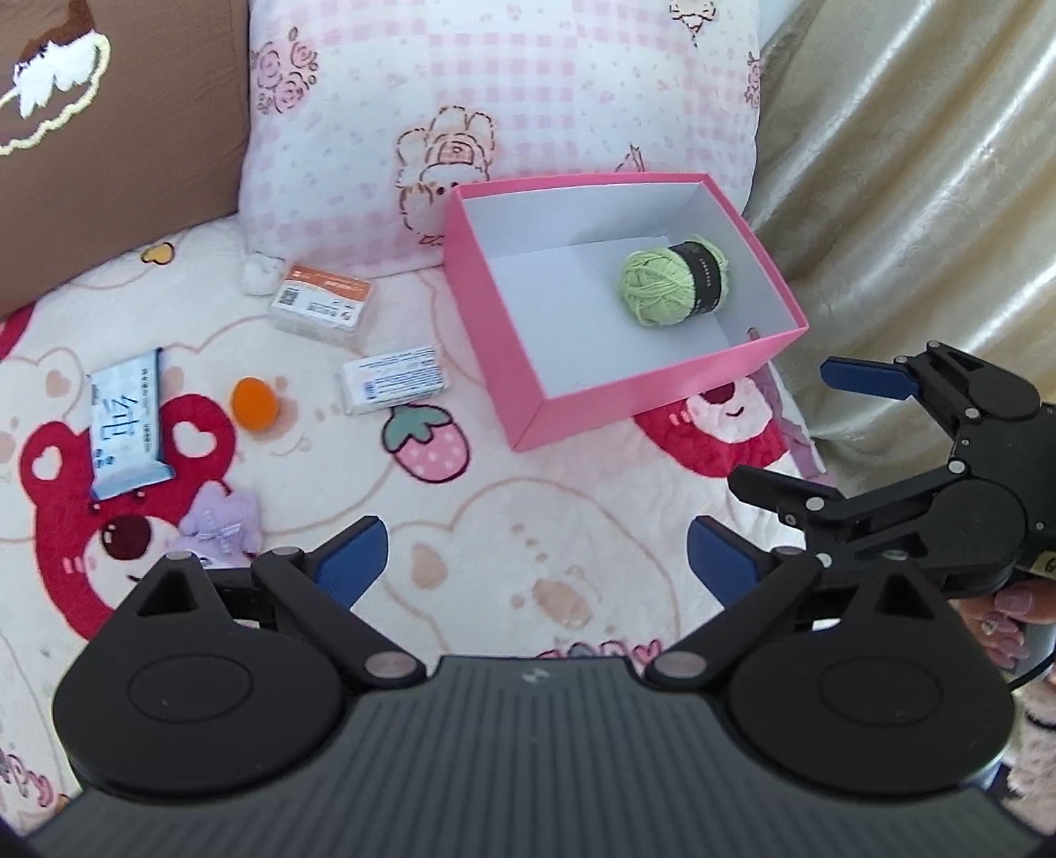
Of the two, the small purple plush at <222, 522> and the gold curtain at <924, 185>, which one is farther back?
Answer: It's the gold curtain.
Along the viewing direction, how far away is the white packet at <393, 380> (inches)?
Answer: The camera is 15.4 in from the white packet at <393, 380>.
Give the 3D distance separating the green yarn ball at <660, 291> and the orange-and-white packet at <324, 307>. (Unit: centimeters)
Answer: Best guess: 30.3 cm.
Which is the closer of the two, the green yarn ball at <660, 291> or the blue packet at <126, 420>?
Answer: Should be the blue packet.
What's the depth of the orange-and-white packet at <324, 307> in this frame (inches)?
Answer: I'd estimate 15.1 in.
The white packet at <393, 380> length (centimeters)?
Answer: Probably 8.5 cm.
